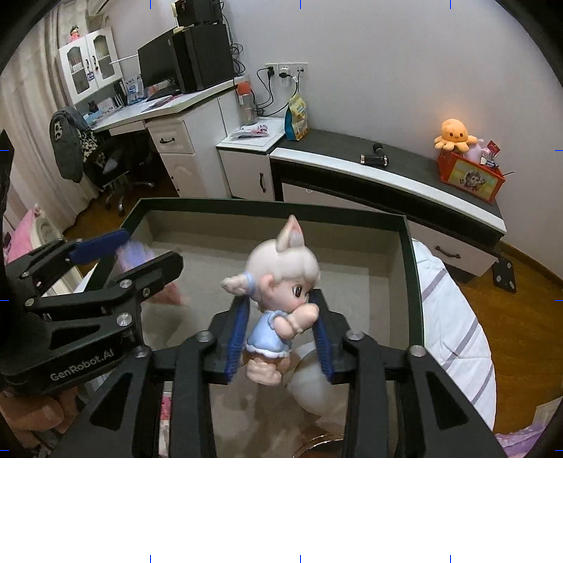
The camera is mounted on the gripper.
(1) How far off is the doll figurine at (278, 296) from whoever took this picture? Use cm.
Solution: 9.8
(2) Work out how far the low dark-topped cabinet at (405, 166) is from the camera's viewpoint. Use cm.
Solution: 82.0
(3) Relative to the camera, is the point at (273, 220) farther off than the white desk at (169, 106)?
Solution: No
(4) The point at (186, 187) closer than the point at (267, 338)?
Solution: No
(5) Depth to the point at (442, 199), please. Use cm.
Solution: 67.5
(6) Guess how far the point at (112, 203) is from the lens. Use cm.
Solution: 159.4
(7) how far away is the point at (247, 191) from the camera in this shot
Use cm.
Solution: 119.5
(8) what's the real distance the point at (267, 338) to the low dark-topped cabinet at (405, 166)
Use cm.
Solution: 101.1
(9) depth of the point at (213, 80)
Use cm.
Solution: 84.9
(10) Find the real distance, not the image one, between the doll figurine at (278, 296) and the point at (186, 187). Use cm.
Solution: 123.6
